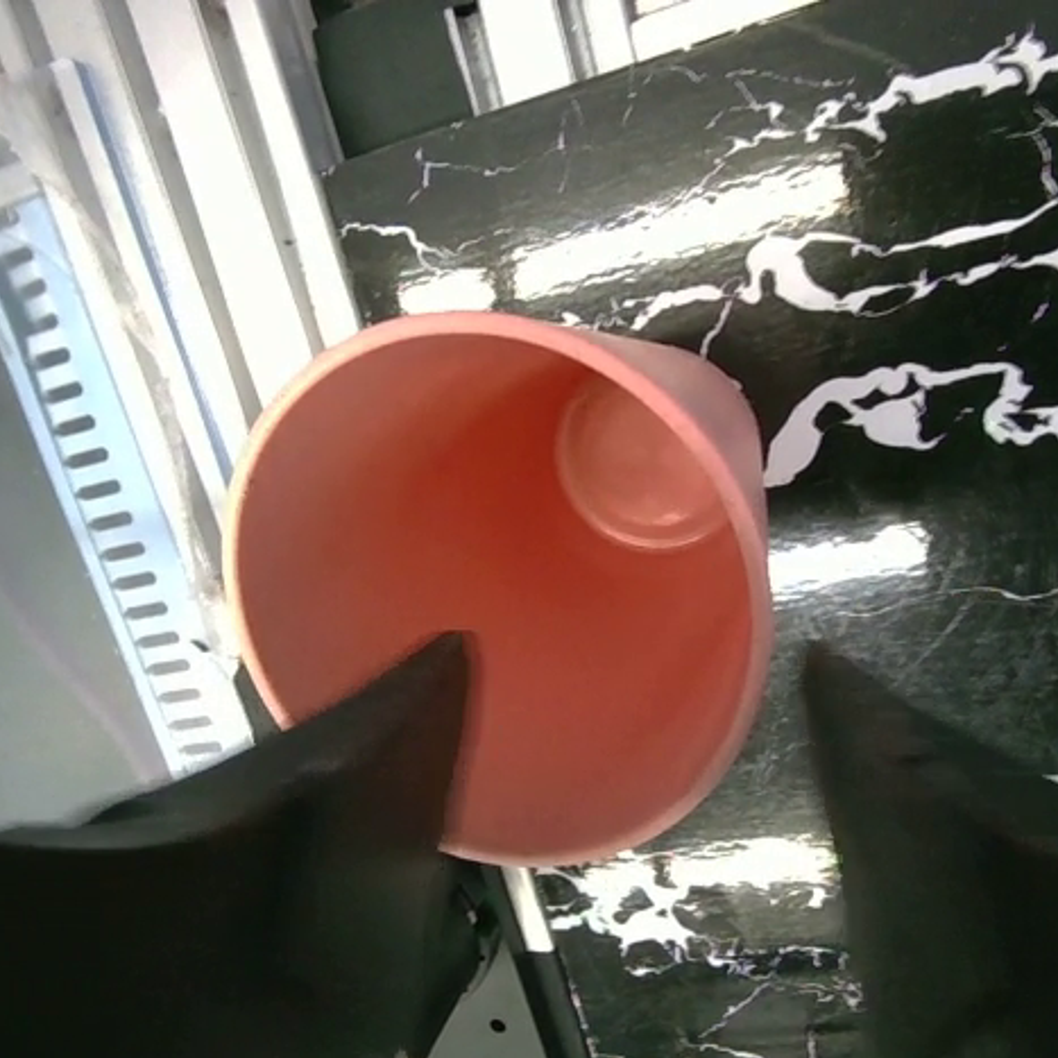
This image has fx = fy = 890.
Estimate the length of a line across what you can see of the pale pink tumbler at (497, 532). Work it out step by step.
True size ≈ 8.5 cm
Edge pixels: (497, 313), (497, 864)
Size in pixels = 864 - 313 = 551 px
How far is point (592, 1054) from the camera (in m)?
0.320
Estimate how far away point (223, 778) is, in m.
0.086
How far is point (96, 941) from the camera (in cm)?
5.0
